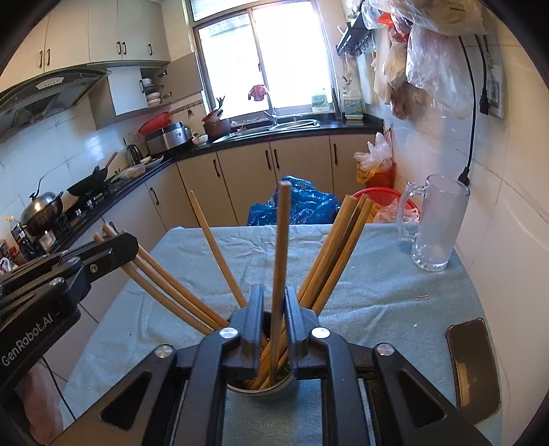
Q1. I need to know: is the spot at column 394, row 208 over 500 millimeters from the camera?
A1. yes

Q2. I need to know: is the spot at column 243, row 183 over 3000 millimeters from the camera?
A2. no

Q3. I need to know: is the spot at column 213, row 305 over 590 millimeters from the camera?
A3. no

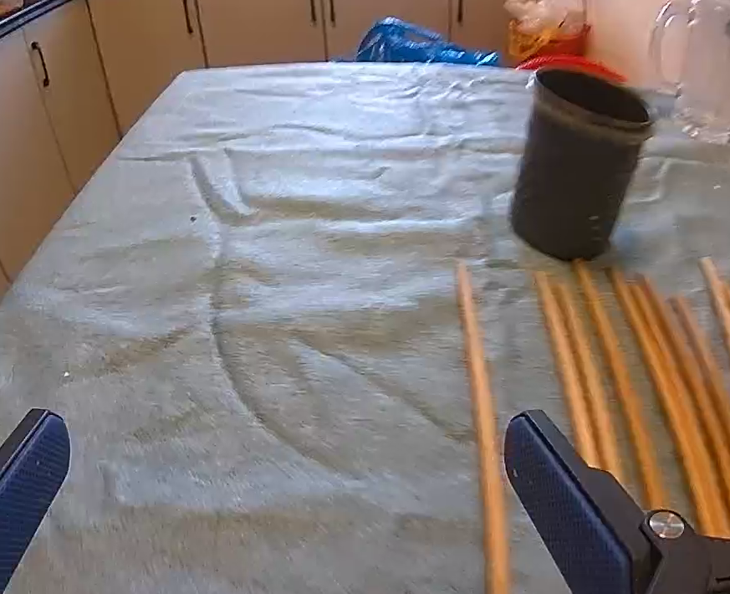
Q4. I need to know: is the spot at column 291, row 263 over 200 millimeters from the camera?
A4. yes

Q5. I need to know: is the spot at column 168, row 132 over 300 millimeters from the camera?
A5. yes

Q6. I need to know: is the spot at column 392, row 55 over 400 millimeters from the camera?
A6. yes

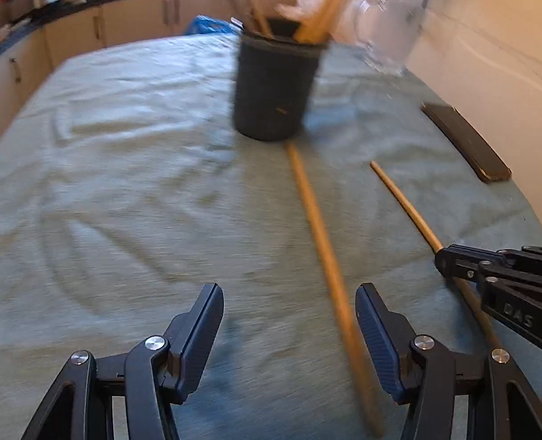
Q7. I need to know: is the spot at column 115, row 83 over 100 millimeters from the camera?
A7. yes

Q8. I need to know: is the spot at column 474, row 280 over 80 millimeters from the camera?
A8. yes

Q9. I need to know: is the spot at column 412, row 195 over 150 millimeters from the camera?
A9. yes

